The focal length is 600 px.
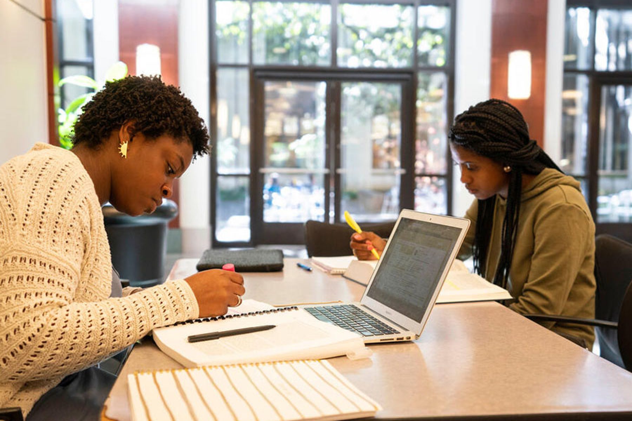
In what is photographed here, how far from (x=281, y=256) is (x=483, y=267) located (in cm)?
78

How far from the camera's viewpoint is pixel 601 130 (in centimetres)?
729

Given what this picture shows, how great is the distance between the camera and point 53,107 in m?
4.35

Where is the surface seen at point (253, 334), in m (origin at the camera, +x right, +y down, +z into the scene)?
(-0.12, 0.24, 1.18)

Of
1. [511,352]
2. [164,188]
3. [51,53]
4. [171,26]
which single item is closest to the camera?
[511,352]

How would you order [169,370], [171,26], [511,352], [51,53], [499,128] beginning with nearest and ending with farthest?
[169,370], [511,352], [499,128], [51,53], [171,26]

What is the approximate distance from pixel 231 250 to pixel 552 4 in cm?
583

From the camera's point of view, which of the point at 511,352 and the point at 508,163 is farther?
the point at 508,163

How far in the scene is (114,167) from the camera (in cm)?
134

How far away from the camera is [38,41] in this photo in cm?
416

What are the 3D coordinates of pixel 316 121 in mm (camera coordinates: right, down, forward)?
(10, -1032, 6969)

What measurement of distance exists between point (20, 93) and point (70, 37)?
3.23 meters

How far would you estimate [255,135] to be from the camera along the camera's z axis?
22.6 feet

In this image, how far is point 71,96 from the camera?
6816mm

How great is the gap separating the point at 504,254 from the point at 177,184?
4861 mm

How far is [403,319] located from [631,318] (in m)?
0.66

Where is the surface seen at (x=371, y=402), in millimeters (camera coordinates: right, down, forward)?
(79, 273, 858)

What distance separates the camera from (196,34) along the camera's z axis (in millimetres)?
6488

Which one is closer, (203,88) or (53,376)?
(53,376)

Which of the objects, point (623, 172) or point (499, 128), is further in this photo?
point (623, 172)

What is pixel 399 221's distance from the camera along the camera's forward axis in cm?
156

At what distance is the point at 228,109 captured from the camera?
22.3ft

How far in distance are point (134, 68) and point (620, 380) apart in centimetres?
593
